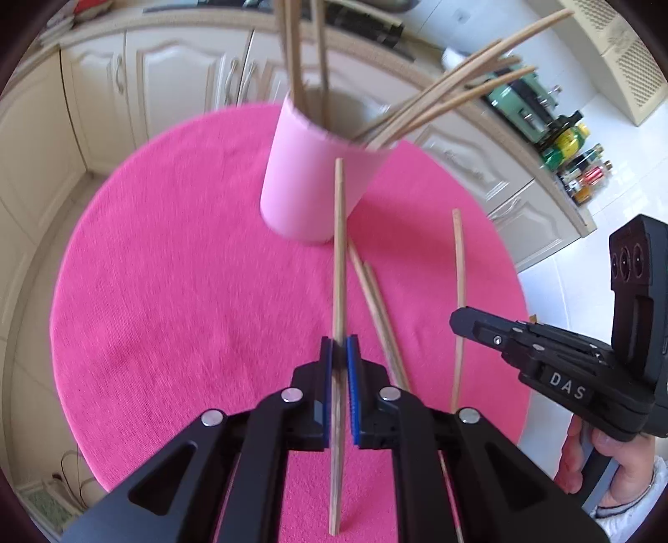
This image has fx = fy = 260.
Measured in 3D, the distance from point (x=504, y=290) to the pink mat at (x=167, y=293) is 38.6 cm.
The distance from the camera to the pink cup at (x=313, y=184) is 16.3 cm.
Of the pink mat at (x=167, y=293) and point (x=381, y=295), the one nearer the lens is the pink mat at (x=167, y=293).
